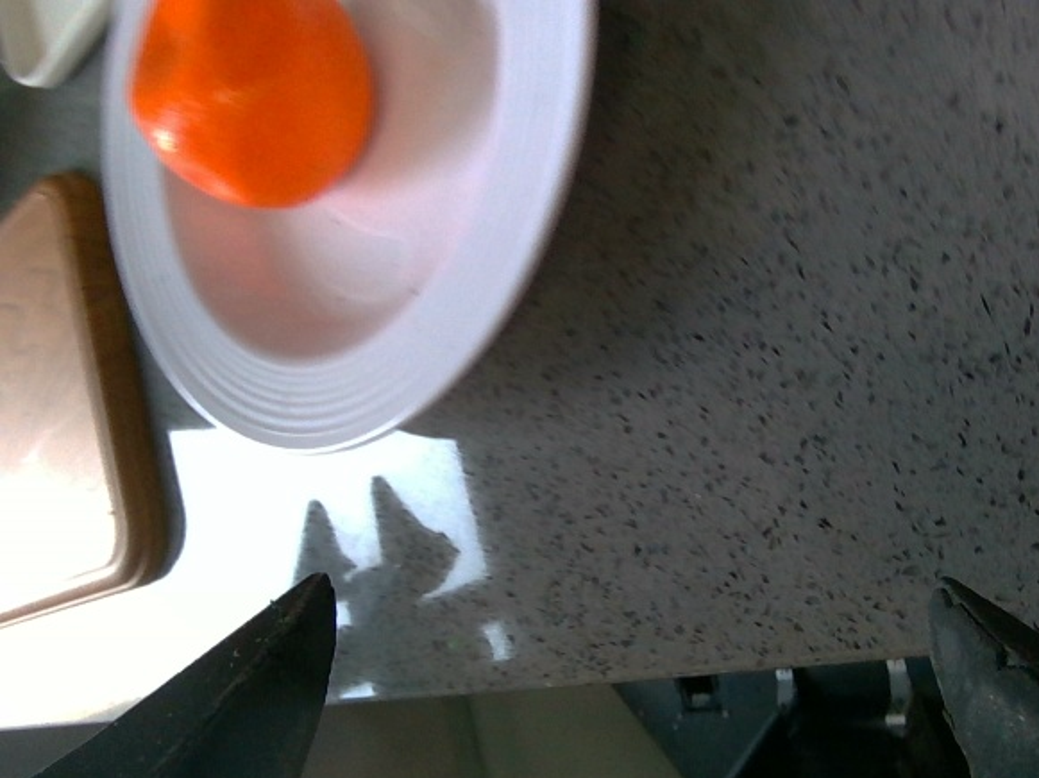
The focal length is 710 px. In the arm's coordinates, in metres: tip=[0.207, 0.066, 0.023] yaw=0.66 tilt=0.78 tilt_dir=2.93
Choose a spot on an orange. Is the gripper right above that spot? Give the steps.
Orange: pixel (253, 90)
Where the gripper would land: (801, 542)
Offset right in the picture ~ -0.132 m
Offset up in the picture ~ 0.122 m
Picture right, in the arm's axes = (cos(yaw), sin(yaw)) = (cos(0.66), sin(0.66)) = (0.790, 0.613)
Picture up, in the arm's axes = (-sin(yaw), cos(yaw)) = (-0.613, 0.790)
Move = offset right * picture right + offset up * picture up = -0.132 * (0.790, 0.613) + 0.122 * (-0.613, 0.790) = (-0.179, 0.015) m
New position = tip + move = (0.207, 0.066) + (-0.179, 0.015) = (0.028, 0.081) m
Length of the move = sqrt((-0.179)**2 + 0.015**2) = 0.180 m
Lined up (within 0.02 m)? 0.180 >= 0.02, so no
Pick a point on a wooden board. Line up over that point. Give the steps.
Wooden board: pixel (81, 501)
Where the gripper would land: (801, 542)
Offset right in the picture ~ -0.350 m
Offset up in the picture ~ -0.002 m
Picture right, in the arm's axes = (cos(yaw), sin(yaw)) = (cos(0.66), sin(0.66)) = (0.790, 0.613)
Picture up, in the arm's axes = (-sin(yaw), cos(yaw)) = (-0.613, 0.790)
Move = offset right * picture right + offset up * picture up = -0.350 * (0.790, 0.613) + (-0.002) * (-0.613, 0.790) = (-0.275, -0.216) m
New position = tip + move = (0.207, 0.066) + (-0.275, -0.216) = (-0.068, -0.150) m
Length of the move = sqrt((-0.275)**2 + (-0.216)**2) = 0.350 m
Lined up before the move (within 0.02 m)? 0.350 >= 0.02, so no
